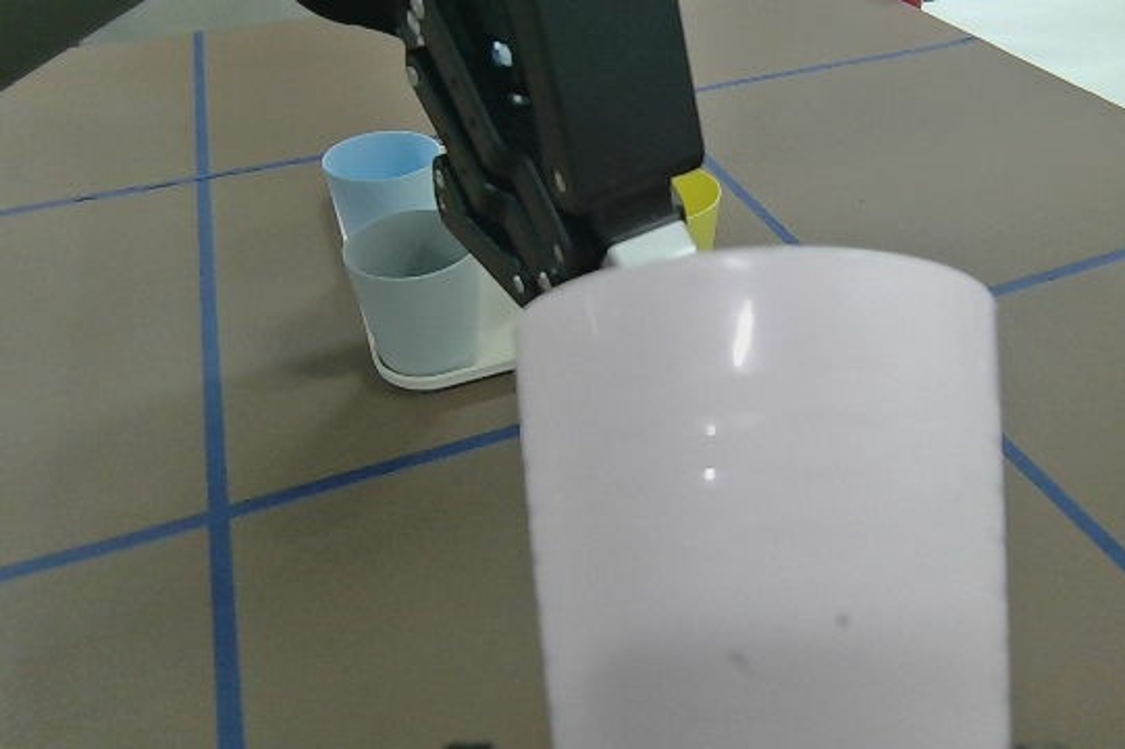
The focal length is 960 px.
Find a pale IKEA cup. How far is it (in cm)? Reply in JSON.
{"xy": [764, 442], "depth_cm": 13.5}
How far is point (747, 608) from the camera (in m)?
0.13
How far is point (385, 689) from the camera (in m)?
0.41
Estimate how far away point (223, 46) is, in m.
1.07
